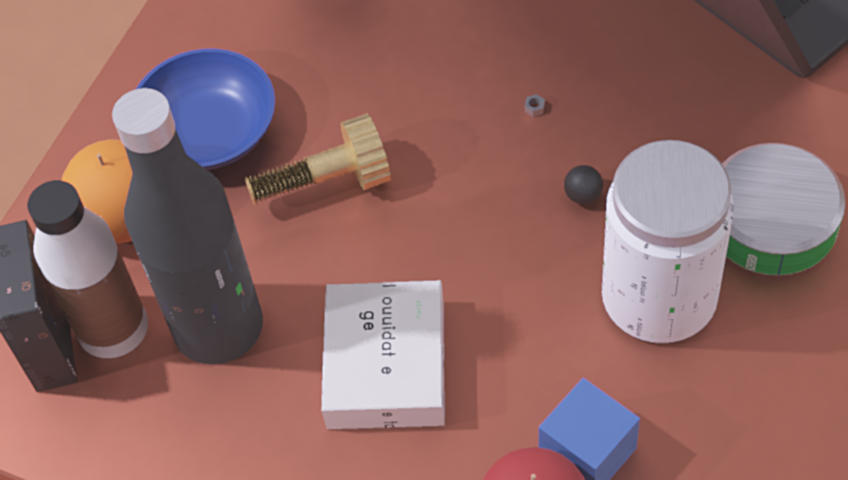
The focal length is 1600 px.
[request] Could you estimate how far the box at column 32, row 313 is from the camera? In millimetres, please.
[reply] Approximately 946 mm.
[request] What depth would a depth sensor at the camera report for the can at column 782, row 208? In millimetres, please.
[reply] 1017 mm or so.
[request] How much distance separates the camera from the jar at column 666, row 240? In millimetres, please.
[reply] About 909 mm from the camera.
